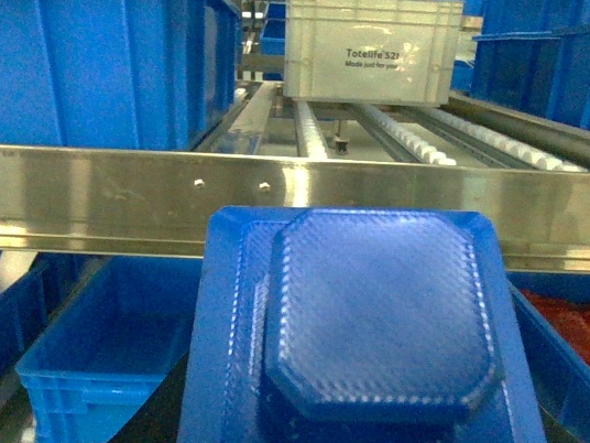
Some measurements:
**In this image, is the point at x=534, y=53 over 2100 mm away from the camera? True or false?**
false

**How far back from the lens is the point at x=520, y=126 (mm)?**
roughly 788 mm

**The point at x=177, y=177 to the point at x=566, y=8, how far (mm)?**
roughly 861 mm

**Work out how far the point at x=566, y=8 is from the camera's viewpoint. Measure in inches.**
roughly 33.6 in

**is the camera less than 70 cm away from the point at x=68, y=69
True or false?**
true

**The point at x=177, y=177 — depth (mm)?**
roughly 382 mm

